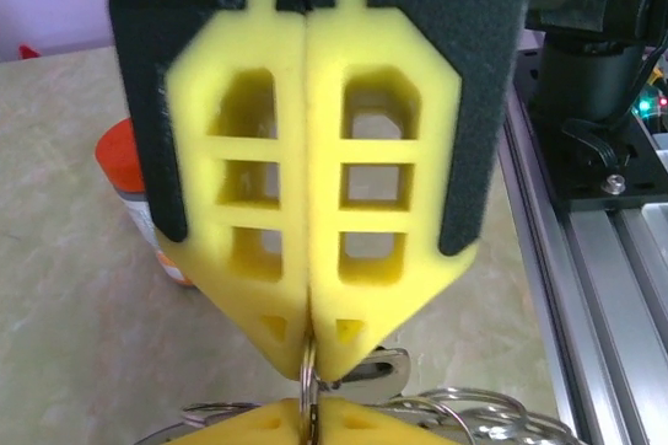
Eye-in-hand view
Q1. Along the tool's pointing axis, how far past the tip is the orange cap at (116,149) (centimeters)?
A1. 18.3

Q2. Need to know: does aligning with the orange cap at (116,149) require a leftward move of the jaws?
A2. Yep

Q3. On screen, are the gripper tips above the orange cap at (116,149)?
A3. Nope

